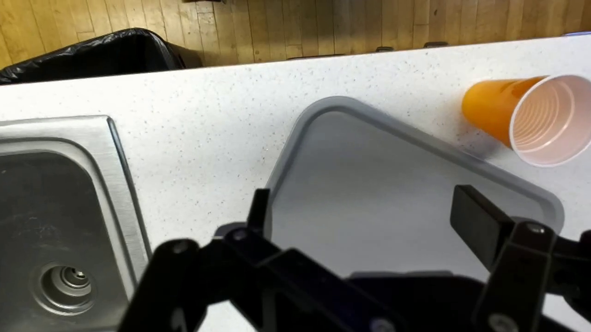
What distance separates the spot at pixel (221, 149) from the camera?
approximately 0.423 m
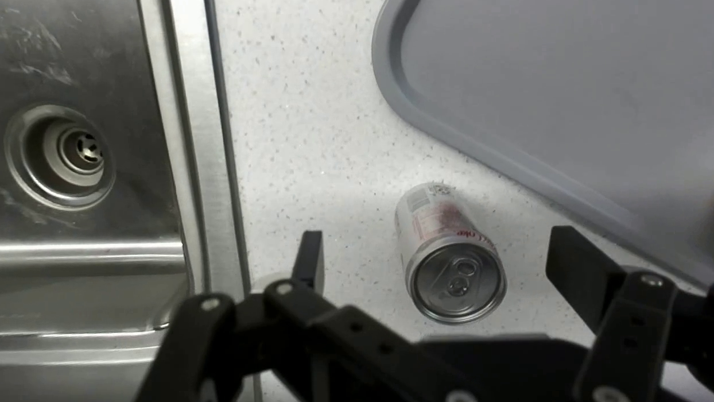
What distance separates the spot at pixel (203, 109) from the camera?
approximately 0.301 m
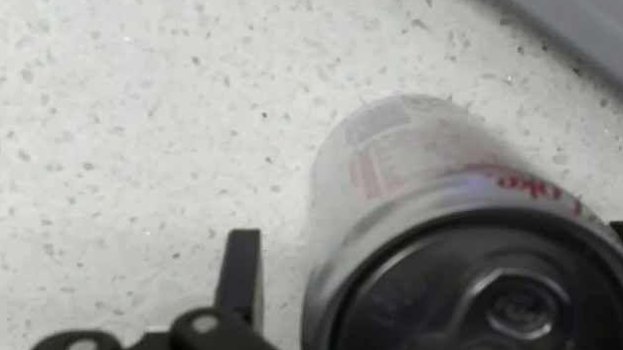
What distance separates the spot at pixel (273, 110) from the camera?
approximately 0.208 m
